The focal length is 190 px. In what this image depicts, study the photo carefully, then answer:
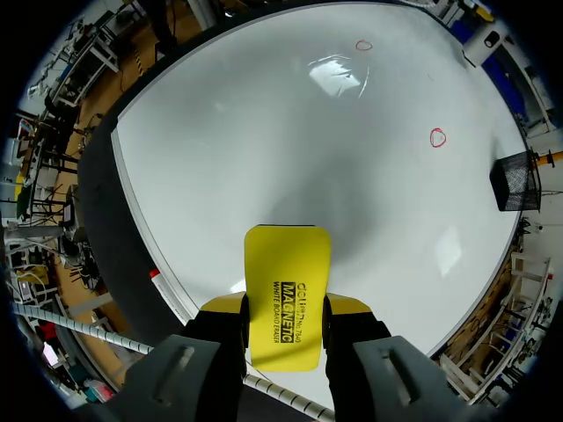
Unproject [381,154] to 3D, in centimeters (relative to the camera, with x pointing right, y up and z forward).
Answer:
(9.4, 6.0, 16.0)

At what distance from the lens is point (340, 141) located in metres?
0.161

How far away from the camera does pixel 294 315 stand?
9.4 centimetres

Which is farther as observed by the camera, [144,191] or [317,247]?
[144,191]

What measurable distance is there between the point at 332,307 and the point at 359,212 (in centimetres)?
10.1

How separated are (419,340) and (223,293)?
0.831 ft

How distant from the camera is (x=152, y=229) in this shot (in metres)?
0.167

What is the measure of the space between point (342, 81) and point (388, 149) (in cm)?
9.3

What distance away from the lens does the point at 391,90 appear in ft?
0.522

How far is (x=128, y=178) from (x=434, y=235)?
37.0 centimetres

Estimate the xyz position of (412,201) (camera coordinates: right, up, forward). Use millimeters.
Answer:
(129, 14, 158)

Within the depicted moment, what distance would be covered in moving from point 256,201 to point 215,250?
0.060 metres

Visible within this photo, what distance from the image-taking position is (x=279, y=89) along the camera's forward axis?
0.165 m

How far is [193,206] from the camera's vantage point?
165 millimetres

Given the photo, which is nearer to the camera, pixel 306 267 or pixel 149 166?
pixel 306 267

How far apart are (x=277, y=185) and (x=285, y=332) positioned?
118mm

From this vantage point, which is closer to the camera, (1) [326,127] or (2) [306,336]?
(2) [306,336]

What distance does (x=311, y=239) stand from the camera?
3.83 inches

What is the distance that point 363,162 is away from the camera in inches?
6.31

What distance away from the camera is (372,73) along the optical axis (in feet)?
0.526

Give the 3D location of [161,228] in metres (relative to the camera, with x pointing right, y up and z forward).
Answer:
(-0.133, -0.014, 0.166)
